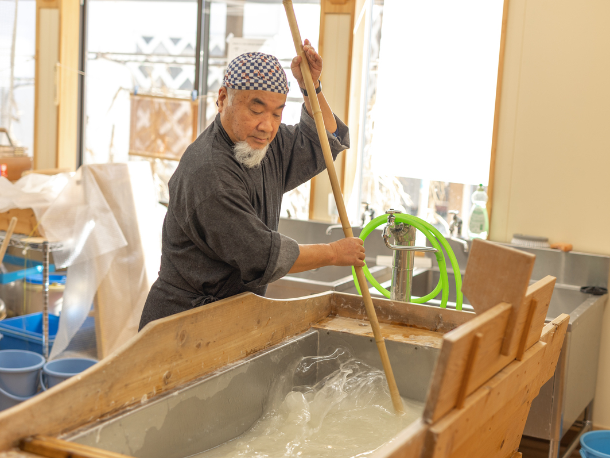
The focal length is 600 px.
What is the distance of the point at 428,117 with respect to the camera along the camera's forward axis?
10.3 ft

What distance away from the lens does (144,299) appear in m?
3.01

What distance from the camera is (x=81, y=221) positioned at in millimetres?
3008

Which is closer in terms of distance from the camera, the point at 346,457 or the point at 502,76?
the point at 346,457

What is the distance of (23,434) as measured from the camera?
913 millimetres

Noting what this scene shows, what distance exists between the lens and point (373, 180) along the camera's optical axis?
337cm

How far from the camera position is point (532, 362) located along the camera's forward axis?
1253 millimetres

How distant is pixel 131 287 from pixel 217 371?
71.9 inches

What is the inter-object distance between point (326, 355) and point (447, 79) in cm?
192

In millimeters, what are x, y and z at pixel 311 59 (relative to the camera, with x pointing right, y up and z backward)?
(19, 498, -1760)

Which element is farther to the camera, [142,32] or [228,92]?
[142,32]

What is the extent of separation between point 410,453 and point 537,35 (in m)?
2.51

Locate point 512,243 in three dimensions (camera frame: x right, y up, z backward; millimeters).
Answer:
(990, -69, -2848)

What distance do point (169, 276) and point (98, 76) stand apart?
10.0 ft

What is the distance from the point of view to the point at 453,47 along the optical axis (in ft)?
10.0

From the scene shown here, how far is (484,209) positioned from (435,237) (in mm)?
1006

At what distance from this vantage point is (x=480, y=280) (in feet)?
3.72

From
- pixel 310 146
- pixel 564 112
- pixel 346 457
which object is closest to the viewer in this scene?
pixel 346 457

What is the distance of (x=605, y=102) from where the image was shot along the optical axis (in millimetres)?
2692

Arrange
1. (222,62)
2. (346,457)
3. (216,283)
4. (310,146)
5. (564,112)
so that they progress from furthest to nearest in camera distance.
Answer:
(222,62)
(564,112)
(310,146)
(216,283)
(346,457)

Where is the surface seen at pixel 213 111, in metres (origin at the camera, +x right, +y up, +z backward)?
(-0.57, 0.74, -3.78)

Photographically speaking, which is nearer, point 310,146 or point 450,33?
point 310,146

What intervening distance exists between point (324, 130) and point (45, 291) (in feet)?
6.80
